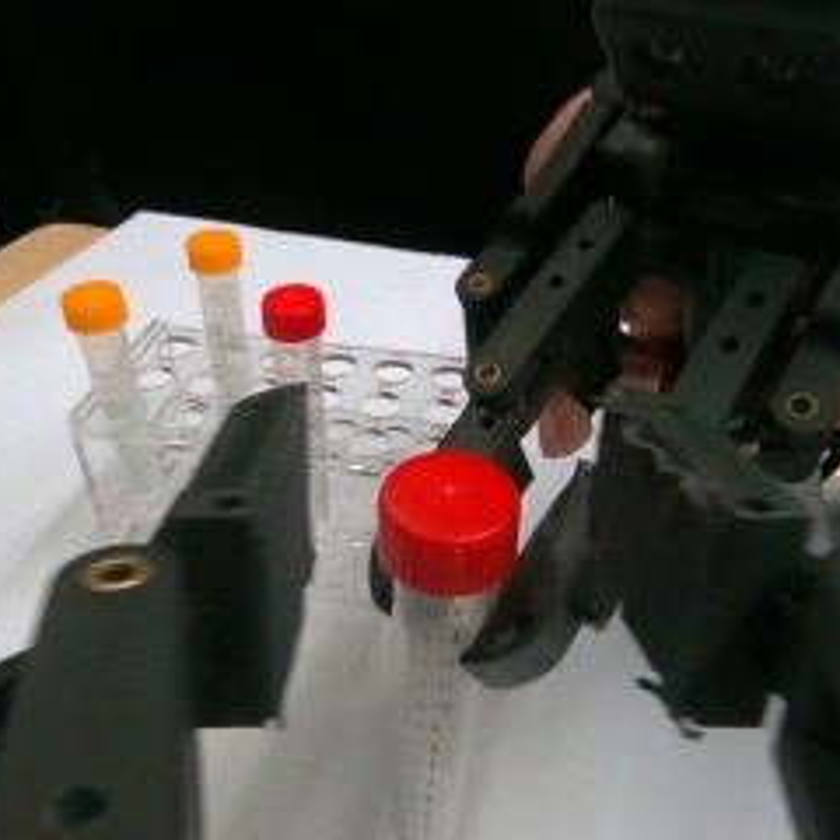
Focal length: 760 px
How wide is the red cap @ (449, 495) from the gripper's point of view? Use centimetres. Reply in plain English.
That'd be about 2.0 cm.
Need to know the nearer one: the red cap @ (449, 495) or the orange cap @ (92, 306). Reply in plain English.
the red cap
